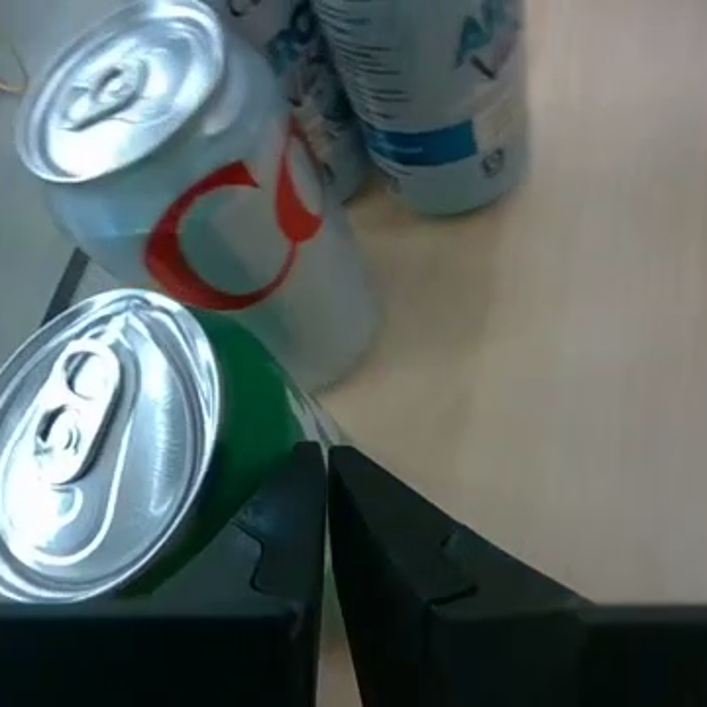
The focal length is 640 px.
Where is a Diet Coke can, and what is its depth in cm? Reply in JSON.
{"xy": [163, 146], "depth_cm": 12.9}
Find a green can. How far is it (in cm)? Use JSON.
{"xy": [140, 413], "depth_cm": 11.1}
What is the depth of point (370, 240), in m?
0.24
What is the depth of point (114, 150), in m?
0.13
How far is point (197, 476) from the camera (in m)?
0.10
